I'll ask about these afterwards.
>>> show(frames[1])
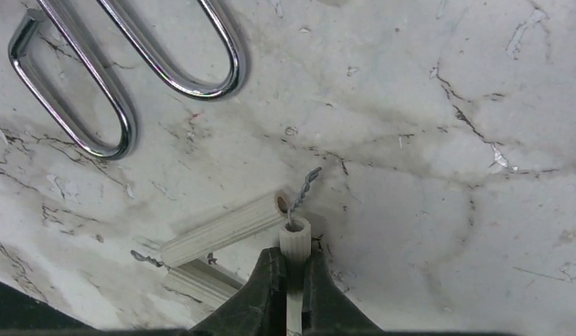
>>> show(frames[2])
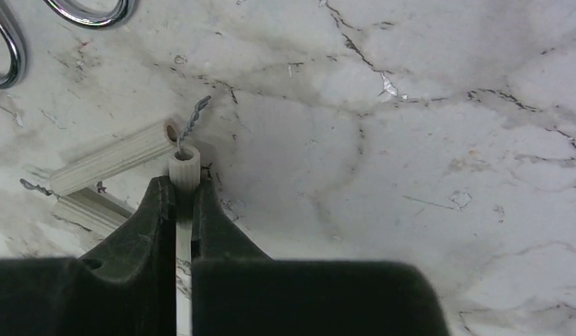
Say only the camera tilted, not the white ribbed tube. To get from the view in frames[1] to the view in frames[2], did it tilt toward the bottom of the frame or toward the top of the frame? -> toward the bottom of the frame
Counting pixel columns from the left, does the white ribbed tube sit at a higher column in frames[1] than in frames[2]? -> yes
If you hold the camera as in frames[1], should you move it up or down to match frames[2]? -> down
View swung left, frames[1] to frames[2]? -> no
